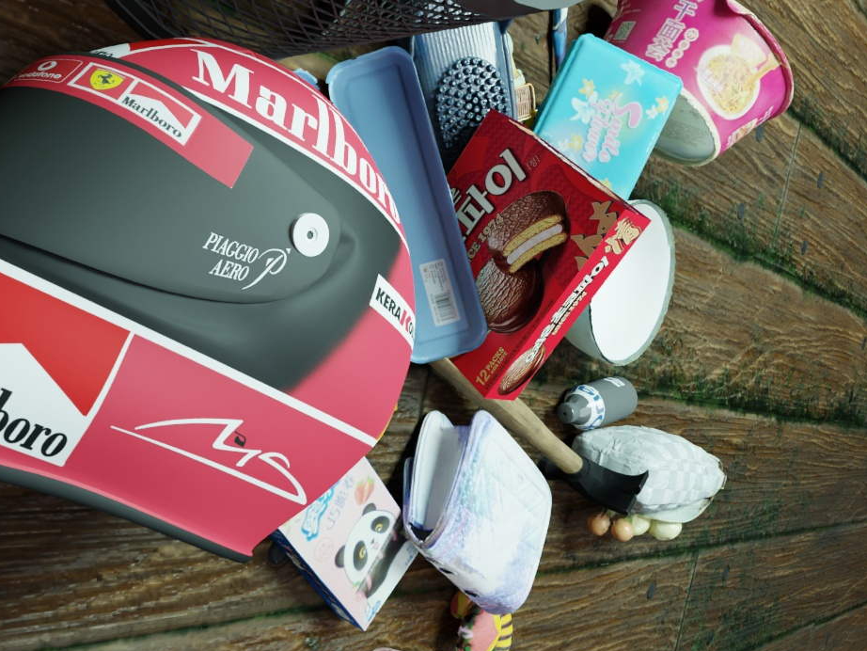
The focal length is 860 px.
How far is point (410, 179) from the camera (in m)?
0.540
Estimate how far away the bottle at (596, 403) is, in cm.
87.6
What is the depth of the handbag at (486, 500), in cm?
73.0
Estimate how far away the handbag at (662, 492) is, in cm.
90.7
